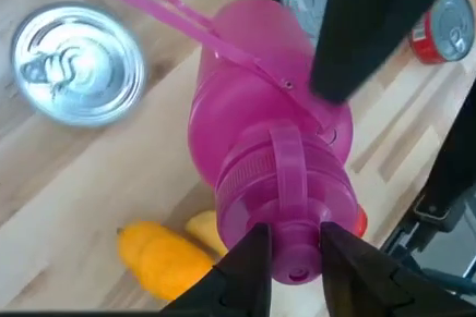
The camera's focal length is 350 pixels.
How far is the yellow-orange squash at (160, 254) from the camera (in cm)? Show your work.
Actual size: about 4.4 cm
Edge pixels: (137, 278), (179, 236)
Apparent size = sqrt((179 - 137)^2 + (278 - 236)^2) = 59 px
Distance from the camera = focal length * actual size / apparent size = 350 * 4.4 / 59 = 26.1 cm
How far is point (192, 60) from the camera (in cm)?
31.8
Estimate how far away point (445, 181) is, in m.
0.123
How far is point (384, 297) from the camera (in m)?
0.062
